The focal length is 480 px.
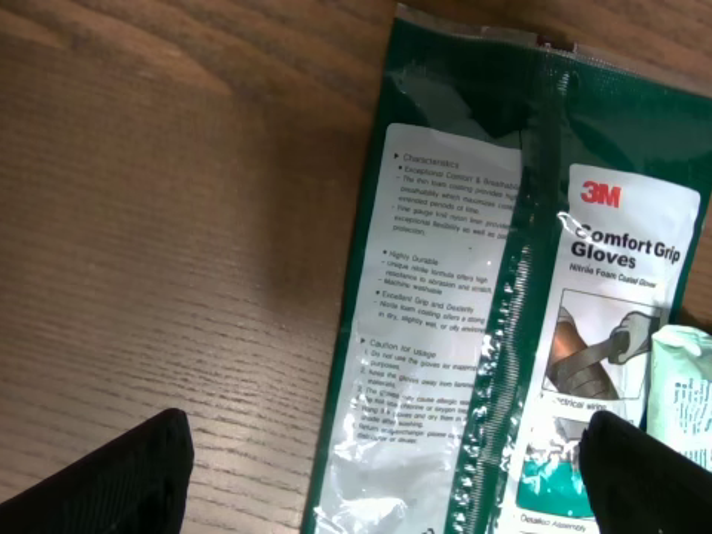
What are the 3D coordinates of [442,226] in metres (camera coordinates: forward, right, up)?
(0.175, 0.032, 0.015)

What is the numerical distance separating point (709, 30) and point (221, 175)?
207 millimetres

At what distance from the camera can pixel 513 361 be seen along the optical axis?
0.177 metres

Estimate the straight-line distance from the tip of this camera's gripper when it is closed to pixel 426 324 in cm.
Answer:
8.6

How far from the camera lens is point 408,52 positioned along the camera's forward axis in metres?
0.181

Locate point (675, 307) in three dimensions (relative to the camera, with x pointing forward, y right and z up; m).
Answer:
(0.188, 0.130, -0.017)

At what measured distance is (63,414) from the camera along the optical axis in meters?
0.185

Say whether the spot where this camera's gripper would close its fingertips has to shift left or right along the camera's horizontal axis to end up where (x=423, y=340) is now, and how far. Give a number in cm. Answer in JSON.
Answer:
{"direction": "right", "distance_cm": 2.1}

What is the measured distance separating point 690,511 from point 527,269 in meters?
0.119

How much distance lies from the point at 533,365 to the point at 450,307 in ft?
0.126

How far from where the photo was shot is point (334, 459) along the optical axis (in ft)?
0.600

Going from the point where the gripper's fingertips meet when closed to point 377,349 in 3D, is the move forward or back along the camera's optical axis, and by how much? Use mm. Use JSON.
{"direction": "forward", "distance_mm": 84}

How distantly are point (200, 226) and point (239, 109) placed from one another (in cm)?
4.6

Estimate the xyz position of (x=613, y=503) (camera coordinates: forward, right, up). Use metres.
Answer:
(0.082, 0.045, -0.042)

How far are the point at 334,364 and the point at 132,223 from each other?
92 mm

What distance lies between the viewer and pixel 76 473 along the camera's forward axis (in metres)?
0.069

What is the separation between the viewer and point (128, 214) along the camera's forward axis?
0.183 m

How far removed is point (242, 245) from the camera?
7.29 inches

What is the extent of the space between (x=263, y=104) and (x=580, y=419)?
0.169 meters

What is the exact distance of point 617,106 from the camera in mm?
181

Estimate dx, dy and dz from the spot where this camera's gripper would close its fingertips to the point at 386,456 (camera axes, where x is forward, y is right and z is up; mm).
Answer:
(87, 7, -38)

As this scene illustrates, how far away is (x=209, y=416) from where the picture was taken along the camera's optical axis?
0.616 feet
